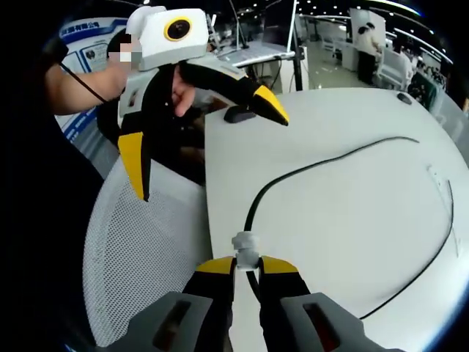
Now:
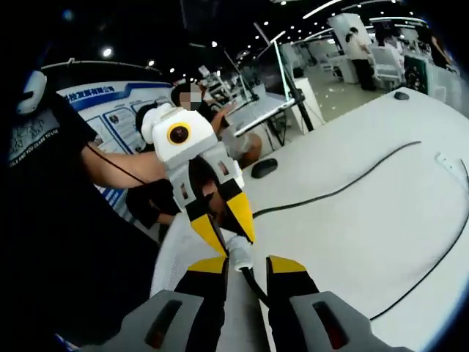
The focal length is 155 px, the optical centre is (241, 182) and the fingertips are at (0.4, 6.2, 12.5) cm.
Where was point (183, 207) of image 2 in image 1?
[122, 116]
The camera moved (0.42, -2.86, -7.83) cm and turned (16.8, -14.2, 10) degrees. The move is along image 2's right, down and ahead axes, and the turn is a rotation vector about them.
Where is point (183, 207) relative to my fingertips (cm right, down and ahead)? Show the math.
Match in image 1: (122, 116)
Lens distortion: too large to triangulate
Depth ≈ 16.4 cm
Right of the camera ≈ -6.5 cm
Down from the camera ≈ 2.8 cm
Offset = (right, down, depth) − fingertips = (-6.5, 2.8, 16.4) − (0.4, 6.2, 12.5) = (-6.9, -3.4, 3.9) cm
Between the fingers? no
